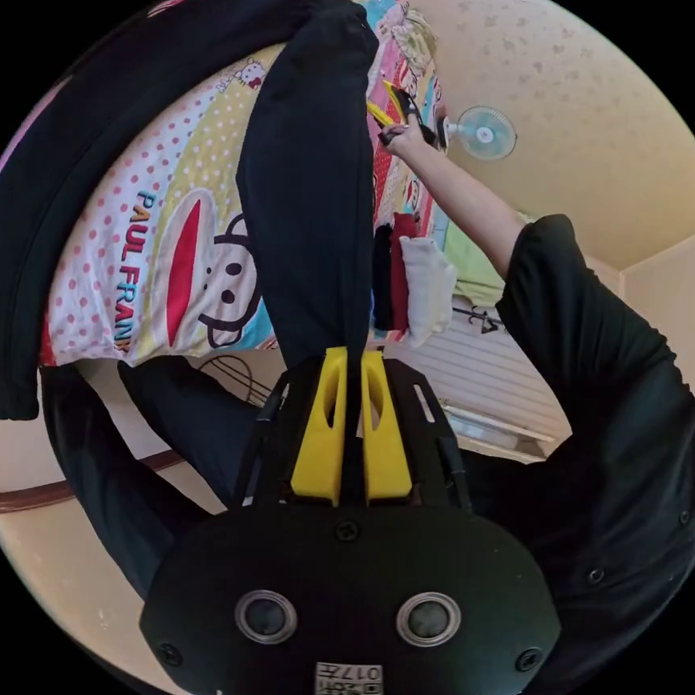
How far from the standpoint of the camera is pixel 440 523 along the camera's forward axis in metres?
0.043

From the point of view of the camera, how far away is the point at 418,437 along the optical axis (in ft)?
0.242

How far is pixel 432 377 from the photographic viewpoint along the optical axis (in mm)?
2003

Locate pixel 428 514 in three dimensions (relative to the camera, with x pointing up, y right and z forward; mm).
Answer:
(-43, 21, 46)

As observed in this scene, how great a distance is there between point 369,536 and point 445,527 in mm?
19

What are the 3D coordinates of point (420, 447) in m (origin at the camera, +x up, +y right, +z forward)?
(-0.034, 0.025, 0.070)

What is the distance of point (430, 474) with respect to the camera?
6.1 centimetres

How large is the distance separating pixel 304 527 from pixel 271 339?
31.2 centimetres

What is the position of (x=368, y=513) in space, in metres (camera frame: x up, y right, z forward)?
(-0.042, 0.005, 0.048)

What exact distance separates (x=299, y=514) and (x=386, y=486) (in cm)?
2.7

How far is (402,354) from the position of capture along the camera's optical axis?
6.858 feet

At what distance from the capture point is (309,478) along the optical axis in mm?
62

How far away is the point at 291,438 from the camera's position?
2.92 inches

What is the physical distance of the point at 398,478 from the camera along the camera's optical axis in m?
0.062

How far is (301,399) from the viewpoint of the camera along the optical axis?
90 mm
